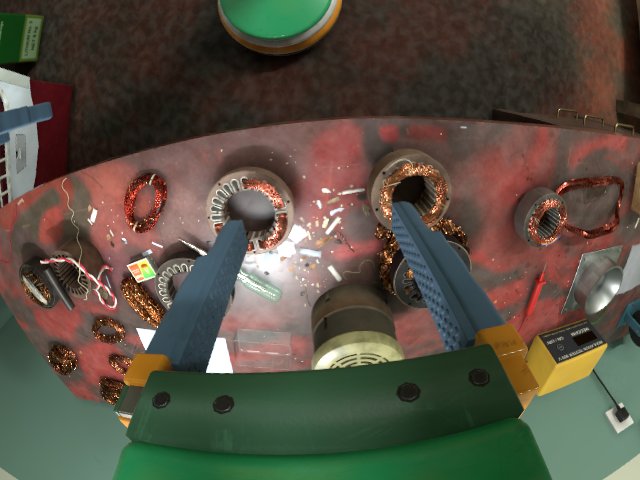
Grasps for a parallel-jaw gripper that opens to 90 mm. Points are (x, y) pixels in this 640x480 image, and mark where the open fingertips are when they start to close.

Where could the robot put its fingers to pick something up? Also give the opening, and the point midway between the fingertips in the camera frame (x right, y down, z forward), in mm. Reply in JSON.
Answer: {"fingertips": [[124, 185], [165, 219]], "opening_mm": 90, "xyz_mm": [-279, -60, 435]}

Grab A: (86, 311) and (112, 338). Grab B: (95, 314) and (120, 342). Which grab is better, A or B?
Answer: B

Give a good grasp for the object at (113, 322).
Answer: [[92, 316], [117, 343]]

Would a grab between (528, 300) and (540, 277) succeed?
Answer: No

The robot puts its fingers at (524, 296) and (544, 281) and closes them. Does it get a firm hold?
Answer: Yes

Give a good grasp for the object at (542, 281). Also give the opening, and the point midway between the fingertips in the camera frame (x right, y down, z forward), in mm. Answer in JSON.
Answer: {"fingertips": [[524, 292], [544, 286]], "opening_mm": 57, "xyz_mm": [453, 104, 537]}

